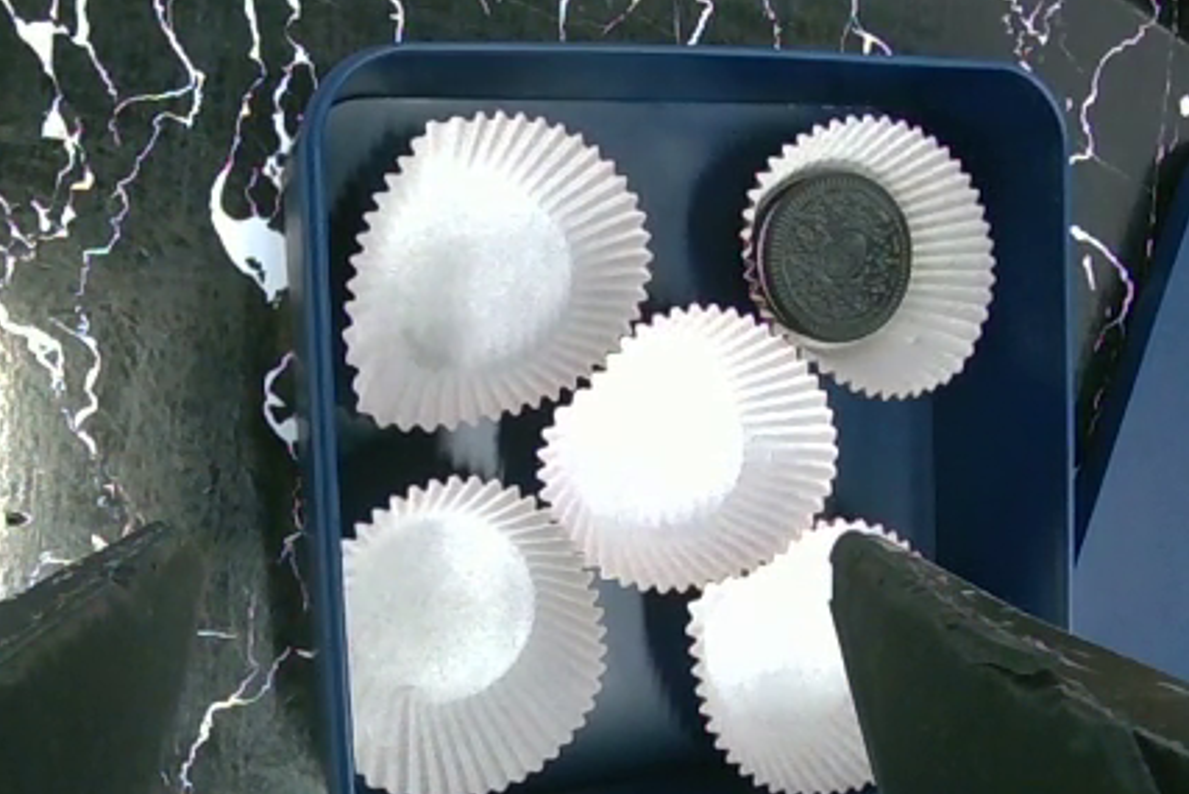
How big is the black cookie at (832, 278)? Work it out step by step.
Actual size ≈ 4.6 cm
Opposite edges: (832, 171), (832, 341)
Size in pixels = 341 - 171 = 170 px
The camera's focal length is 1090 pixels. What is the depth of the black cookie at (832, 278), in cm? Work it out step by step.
Depth = focal length * actual size / size in pixels = 1090 * 4.6 / 170 = 29.5 cm
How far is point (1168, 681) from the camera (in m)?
0.09
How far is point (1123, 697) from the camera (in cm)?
8.8
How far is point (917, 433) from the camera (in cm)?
31.8
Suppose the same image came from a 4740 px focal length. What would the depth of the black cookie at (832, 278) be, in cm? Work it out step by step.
Depth = focal length * actual size / size in pixels = 4740 * 4.6 / 170 = 128.3 cm
